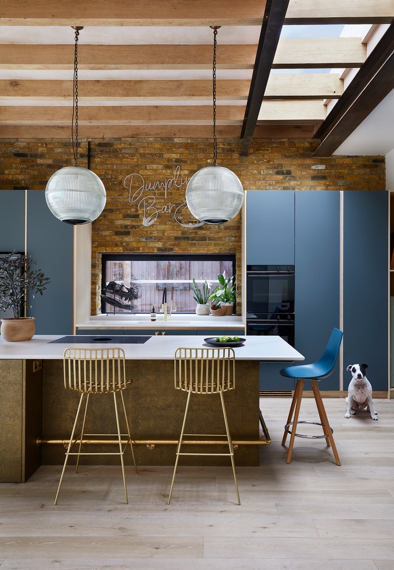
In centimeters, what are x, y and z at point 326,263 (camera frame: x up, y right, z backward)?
(25, 148, -494)

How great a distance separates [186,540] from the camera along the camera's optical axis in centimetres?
222

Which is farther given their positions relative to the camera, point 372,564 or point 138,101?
point 138,101

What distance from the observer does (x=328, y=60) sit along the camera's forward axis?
3371 mm

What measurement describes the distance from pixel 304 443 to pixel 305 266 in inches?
81.9

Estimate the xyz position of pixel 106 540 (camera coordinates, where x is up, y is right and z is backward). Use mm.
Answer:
(-1312, -467, -2215)

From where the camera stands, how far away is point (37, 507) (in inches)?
100

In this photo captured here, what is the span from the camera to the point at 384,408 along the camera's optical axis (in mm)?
4578

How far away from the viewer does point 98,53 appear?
142 inches

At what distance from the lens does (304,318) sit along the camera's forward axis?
4.92 m

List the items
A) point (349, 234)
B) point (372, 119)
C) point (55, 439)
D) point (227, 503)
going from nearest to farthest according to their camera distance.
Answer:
point (227, 503) → point (55, 439) → point (372, 119) → point (349, 234)

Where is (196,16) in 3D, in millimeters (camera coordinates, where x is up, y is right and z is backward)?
(1782, -2, -2871)

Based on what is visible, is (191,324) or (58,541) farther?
(191,324)

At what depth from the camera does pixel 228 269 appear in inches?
222

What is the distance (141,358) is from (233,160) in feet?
11.3

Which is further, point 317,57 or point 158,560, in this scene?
point 317,57

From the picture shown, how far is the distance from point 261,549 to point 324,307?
125 inches

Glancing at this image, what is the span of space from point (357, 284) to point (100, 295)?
125 inches

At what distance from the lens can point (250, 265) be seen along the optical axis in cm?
496

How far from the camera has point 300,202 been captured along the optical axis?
16.2 ft

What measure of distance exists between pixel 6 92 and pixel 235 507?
4.19m

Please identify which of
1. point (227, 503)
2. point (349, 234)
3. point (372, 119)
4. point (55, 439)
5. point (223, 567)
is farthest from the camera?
point (349, 234)

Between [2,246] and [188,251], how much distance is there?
2.18 m
